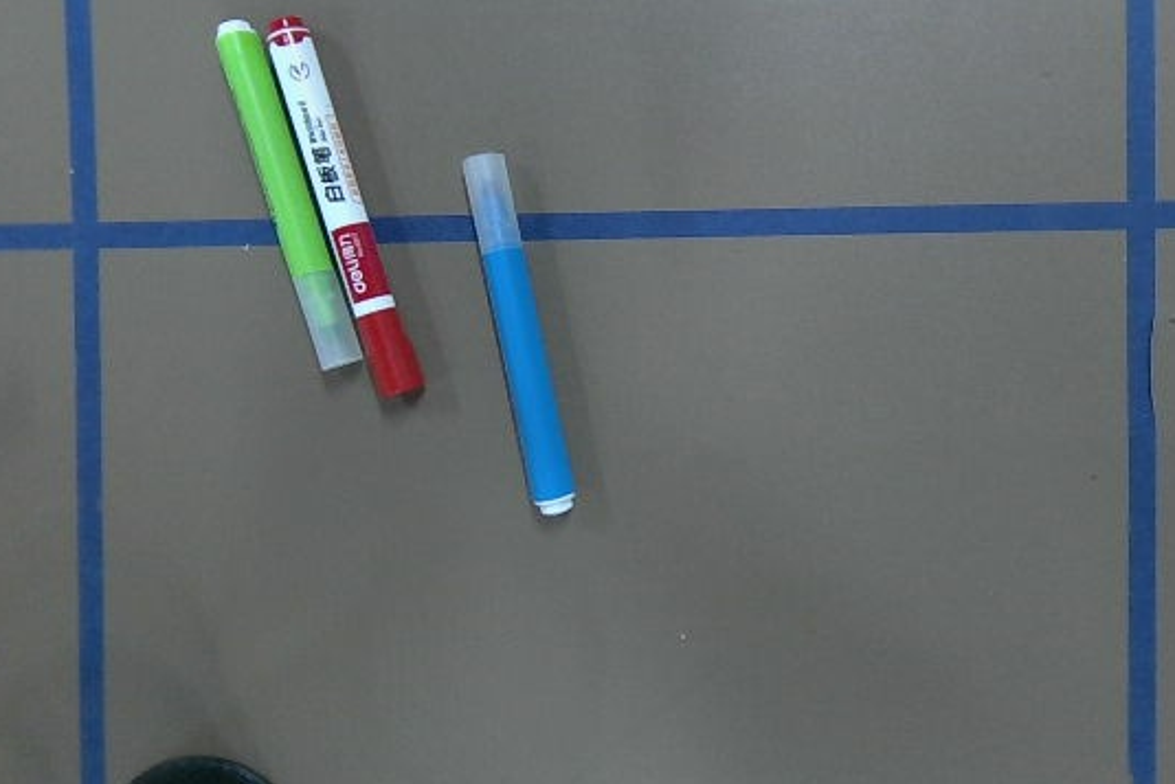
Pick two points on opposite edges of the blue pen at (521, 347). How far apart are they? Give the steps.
Physical size ≈ 13.3 cm
Endpoints: (480, 154), (557, 512)
Apparent size = √((557 − 480)² + (512 − 154)²) = 366 px
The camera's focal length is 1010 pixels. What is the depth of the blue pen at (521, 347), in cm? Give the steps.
Distance = focal length × physical size / apparent size = 1010 × 13.3 / 366 = 36.7 cm
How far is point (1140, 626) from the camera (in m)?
0.369
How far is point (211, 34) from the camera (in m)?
0.384
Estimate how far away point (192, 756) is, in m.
0.386
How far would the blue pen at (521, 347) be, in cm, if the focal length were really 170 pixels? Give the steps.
Distance = focal length × physical size / apparent size = 170 × 13.3 / 366 = 6.2 cm
